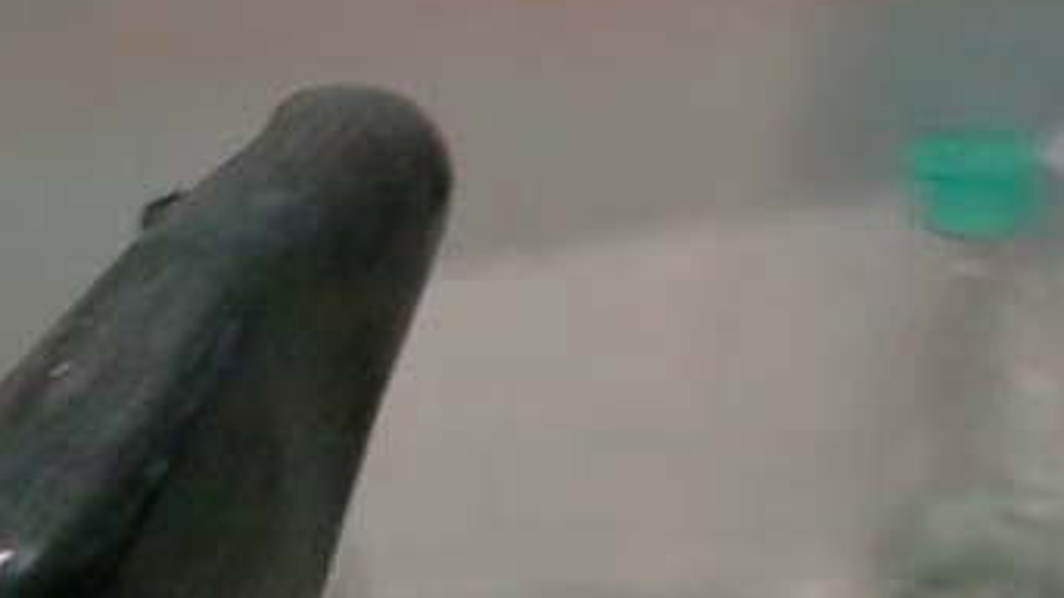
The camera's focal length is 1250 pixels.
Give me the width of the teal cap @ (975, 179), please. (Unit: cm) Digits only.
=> 2.7
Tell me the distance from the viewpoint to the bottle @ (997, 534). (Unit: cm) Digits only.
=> 30.2
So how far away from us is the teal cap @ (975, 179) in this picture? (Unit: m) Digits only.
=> 0.272
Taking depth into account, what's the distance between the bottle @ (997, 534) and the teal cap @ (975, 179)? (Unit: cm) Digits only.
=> 9.2
